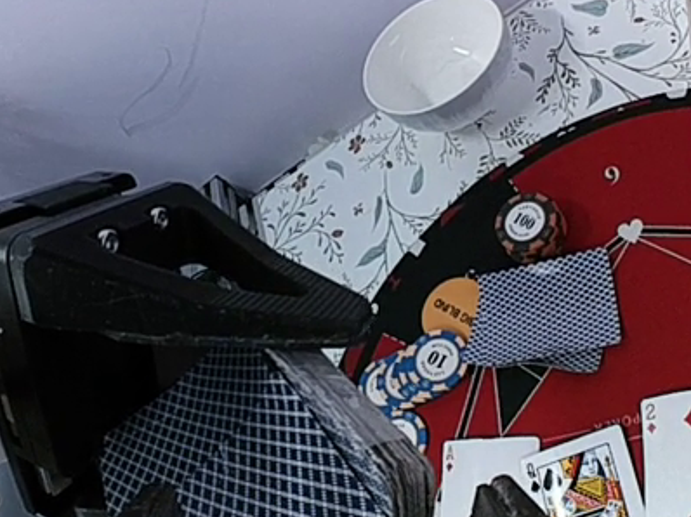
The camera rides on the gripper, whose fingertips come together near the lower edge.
Operator: Before grasping the white bowl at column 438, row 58, what lateral and vertical alignment move is needed in inches?
Robot: Right by 3.7 inches / up by 0.1 inches
Operator: Could you say whether the orange disc or the deck is closer to the end effector tips?
Robot: The deck
Operator: How far ahead, along the approach direction, is the white bowl from the gripper fingers in inches?
Robot: 15.6 inches
